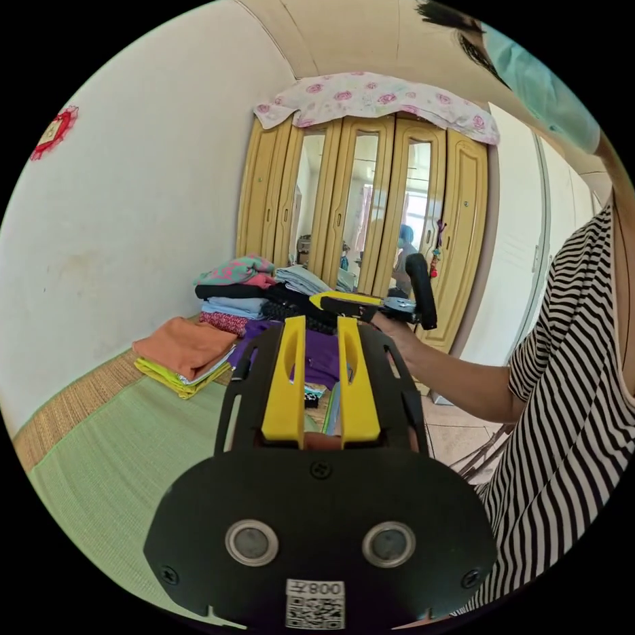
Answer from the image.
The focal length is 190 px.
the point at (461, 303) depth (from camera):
101.4 cm
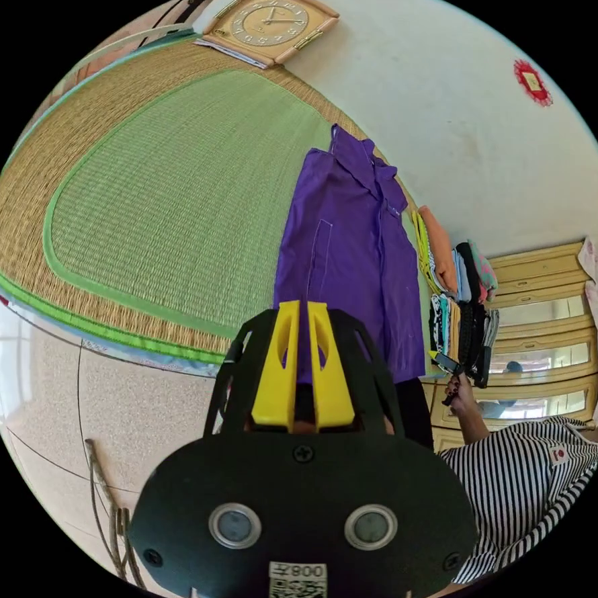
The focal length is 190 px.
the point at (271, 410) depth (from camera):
6.2 cm
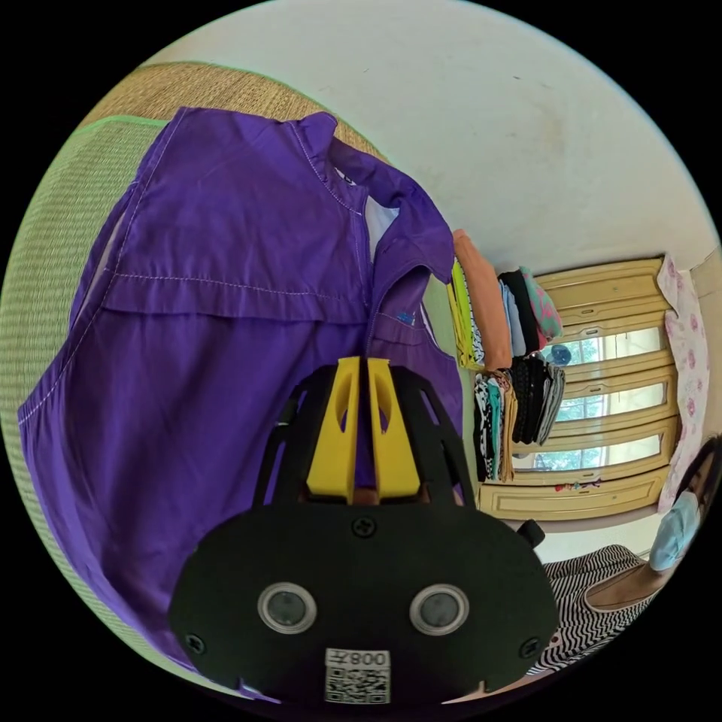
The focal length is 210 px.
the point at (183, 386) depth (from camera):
9.0 cm
